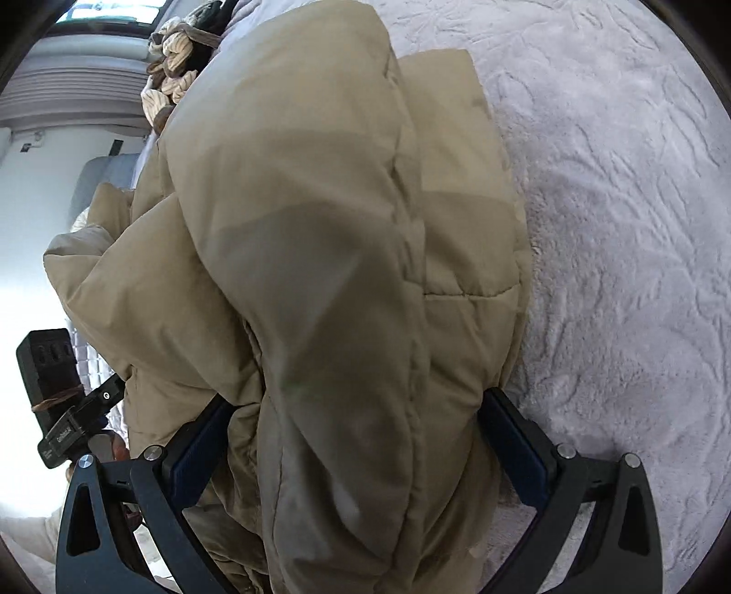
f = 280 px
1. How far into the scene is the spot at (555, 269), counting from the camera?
84 mm
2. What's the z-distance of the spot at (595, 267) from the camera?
71 mm
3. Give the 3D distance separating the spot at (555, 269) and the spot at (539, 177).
39 mm
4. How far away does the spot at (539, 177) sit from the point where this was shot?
86 mm
